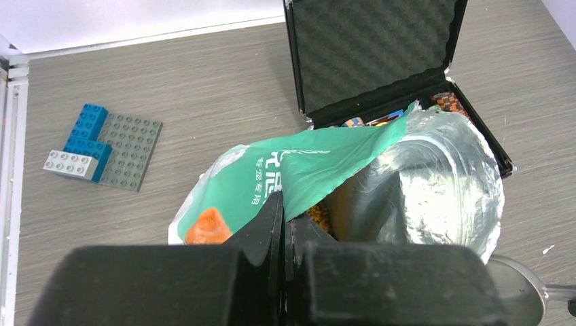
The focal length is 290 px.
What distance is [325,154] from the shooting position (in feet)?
0.506

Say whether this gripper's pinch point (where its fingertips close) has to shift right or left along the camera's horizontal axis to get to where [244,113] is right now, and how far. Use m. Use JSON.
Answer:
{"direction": "left", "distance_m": 0.077}

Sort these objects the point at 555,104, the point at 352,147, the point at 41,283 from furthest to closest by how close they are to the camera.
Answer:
1. the point at 555,104
2. the point at 41,283
3. the point at 352,147

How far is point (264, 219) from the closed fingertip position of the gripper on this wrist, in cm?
4.4

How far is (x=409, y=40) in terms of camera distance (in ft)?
1.586

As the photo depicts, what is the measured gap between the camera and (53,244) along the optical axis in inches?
17.51

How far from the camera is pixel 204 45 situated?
0.586 m

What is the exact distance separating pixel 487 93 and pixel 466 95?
0.046 metres

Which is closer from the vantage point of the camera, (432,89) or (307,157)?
(307,157)

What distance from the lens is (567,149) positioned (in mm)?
549

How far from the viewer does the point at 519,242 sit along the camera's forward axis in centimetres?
48.4

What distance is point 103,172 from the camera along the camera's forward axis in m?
0.478

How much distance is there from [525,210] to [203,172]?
0.558 m

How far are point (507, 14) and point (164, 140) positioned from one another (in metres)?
0.790

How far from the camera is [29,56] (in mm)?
563

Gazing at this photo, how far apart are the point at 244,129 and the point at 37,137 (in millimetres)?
356

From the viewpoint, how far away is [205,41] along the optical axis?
0.590m

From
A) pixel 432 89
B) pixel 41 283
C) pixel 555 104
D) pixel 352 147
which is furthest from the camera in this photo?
pixel 555 104

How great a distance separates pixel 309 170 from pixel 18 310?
520 millimetres

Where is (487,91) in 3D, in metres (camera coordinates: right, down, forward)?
(0.400, -0.145, 0.584)

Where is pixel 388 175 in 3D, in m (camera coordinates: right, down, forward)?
(0.057, 0.007, 0.168)

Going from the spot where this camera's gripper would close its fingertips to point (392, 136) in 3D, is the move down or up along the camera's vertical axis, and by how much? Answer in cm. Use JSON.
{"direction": "up", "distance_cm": 3.1}

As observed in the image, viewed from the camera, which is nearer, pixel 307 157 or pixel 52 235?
pixel 307 157

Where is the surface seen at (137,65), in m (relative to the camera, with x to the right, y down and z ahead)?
(-0.290, -0.189, 0.562)

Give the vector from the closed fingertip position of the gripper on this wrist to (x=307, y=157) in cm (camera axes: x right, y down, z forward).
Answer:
(1.4, -2.2, 0.8)

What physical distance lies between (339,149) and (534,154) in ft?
1.905

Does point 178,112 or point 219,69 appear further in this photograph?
point 219,69
